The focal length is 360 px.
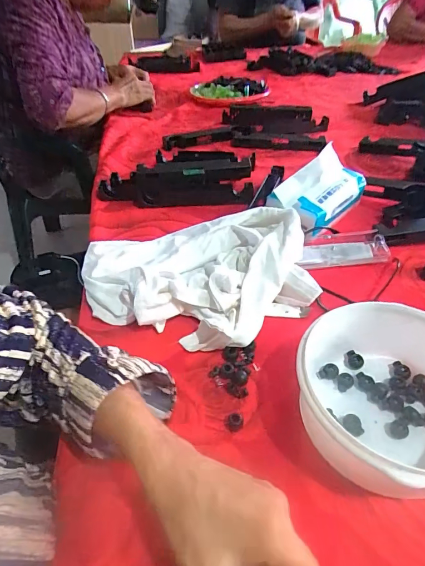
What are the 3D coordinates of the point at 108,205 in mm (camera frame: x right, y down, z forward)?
(-182, -135, 634)

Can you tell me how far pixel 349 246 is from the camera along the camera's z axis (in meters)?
0.52

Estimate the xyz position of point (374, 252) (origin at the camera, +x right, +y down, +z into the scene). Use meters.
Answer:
(0.226, -0.042, 0.509)

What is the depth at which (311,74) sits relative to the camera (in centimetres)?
116.8

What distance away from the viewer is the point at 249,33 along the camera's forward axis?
1484 mm

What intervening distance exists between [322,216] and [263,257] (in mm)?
143

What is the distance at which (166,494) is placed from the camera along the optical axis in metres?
0.23

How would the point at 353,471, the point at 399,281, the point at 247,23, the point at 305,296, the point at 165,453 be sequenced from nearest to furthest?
the point at 165,453, the point at 353,471, the point at 305,296, the point at 399,281, the point at 247,23

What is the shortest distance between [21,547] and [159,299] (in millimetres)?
244

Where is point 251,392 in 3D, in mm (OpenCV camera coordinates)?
(40, 111, 369)

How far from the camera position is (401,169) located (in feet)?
2.26

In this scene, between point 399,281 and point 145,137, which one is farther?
point 145,137

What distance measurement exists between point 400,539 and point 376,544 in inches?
0.74

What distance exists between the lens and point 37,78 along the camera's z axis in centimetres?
70.6

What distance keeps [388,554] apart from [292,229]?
340 mm

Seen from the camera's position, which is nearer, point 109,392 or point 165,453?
point 165,453

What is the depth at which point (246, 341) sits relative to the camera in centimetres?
39.5

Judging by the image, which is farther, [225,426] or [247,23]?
[247,23]

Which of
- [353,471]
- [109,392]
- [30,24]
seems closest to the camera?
[109,392]

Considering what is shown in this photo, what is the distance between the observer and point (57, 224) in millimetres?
1353

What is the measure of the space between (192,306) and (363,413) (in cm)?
21.2

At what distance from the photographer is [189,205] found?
627mm

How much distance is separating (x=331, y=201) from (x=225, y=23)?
132.0 centimetres
